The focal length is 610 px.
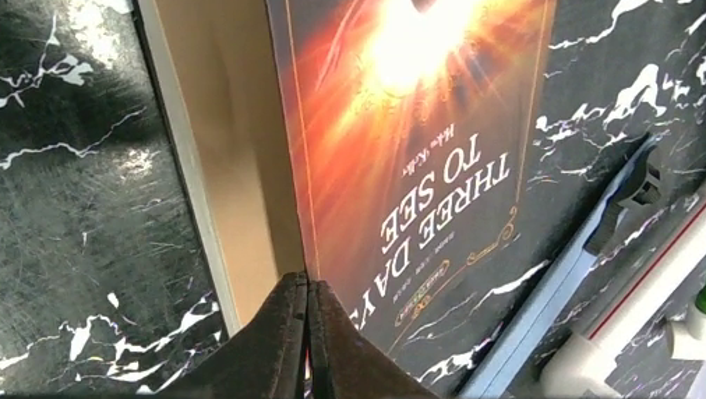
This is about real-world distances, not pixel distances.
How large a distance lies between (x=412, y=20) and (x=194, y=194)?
0.266ft

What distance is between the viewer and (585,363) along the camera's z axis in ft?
1.32

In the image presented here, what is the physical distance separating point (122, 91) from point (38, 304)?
65mm

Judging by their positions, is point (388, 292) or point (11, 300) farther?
point (388, 292)

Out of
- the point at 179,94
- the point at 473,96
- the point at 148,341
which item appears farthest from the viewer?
the point at 473,96

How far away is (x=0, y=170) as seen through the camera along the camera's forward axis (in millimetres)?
137

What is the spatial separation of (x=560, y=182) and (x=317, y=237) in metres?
0.17

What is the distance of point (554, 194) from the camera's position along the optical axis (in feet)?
1.01

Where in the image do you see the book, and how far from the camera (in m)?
(403,85), 0.188 m

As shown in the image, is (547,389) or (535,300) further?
(547,389)

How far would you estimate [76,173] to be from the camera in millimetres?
149

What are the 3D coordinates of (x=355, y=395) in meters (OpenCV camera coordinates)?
(0.000, 0.025, 0.075)

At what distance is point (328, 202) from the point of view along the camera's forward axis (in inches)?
7.23

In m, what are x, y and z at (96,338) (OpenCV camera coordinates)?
(-0.078, 0.042, 0.178)

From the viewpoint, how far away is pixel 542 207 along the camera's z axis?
307mm

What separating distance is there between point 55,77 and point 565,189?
0.25 meters

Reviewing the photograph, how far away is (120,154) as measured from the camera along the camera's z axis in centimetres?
15.4

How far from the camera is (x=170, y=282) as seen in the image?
0.18 meters
